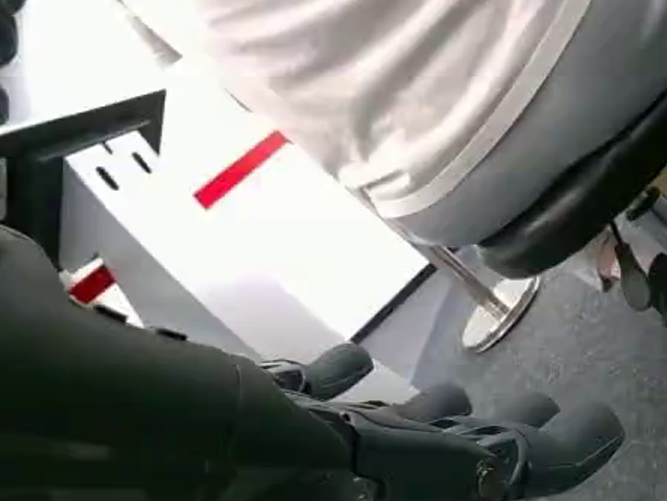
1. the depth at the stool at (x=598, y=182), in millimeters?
Close to 635 millimeters.
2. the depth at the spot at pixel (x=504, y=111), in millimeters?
Close to 596 millimeters.
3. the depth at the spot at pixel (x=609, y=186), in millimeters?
Close to 637 millimeters.
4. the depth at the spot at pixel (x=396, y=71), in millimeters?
Close to 624 millimeters.
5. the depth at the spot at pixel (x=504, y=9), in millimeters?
Close to 563 millimeters.
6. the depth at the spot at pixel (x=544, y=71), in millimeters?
Close to 561 millimeters.
